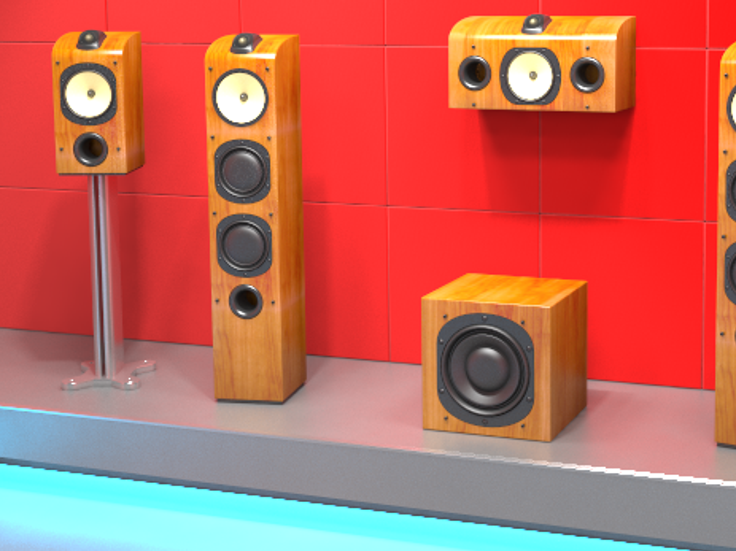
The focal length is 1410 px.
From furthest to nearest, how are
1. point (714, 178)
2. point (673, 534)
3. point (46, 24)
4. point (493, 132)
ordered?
point (46, 24), point (493, 132), point (714, 178), point (673, 534)

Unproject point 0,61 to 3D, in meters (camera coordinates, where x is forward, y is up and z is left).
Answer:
(4.92, 0.74, 1.25)

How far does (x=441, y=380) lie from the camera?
3764mm

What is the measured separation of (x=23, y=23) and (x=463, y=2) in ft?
5.22

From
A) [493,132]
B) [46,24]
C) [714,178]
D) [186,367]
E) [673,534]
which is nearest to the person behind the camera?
[673,534]

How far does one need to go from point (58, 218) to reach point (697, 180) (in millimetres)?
2212

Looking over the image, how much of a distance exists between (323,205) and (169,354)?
711 mm

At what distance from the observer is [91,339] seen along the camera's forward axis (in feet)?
16.2

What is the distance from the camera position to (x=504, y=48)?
3916 millimetres

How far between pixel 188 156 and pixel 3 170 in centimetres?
74

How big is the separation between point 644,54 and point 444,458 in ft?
4.29

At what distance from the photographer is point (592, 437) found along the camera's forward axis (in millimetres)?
3699

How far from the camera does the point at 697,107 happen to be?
3947 millimetres

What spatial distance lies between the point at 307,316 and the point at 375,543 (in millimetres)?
1077

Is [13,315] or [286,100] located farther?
[13,315]

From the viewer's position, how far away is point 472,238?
170 inches

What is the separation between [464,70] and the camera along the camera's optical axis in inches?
157

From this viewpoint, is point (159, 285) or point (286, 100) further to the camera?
point (159, 285)

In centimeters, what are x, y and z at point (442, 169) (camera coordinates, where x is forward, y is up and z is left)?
(431, 33, -23)

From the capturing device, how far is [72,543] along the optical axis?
3793mm

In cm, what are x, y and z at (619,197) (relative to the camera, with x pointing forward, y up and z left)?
(410, 23, -74)

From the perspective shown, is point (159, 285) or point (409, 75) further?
point (159, 285)

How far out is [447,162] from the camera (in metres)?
4.30
